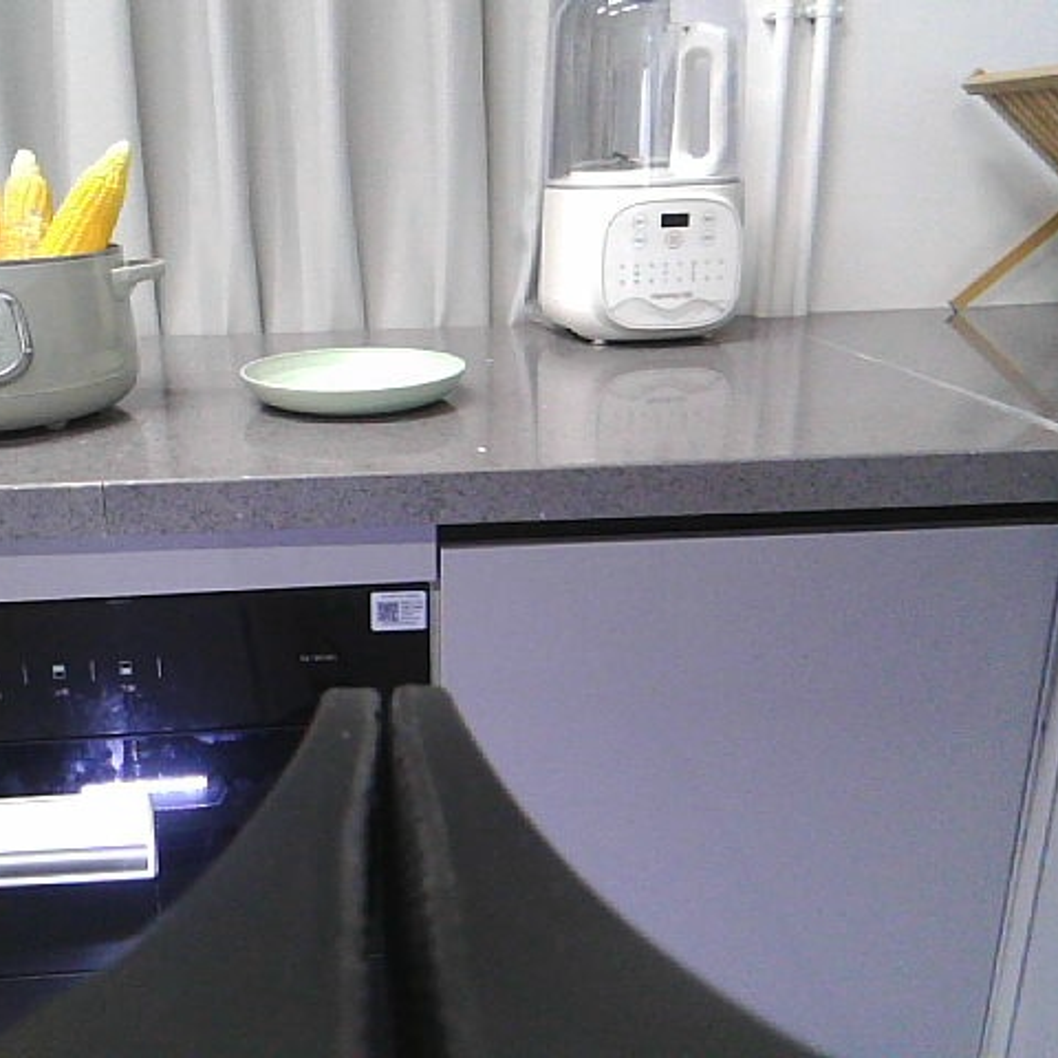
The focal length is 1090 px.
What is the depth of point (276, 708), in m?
0.81
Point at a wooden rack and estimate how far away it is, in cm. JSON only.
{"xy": [1028, 131], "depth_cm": 123.5}
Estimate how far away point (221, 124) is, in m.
1.25
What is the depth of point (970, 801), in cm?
86.1
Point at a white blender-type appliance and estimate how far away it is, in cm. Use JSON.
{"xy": [646, 177], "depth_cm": 113.7}
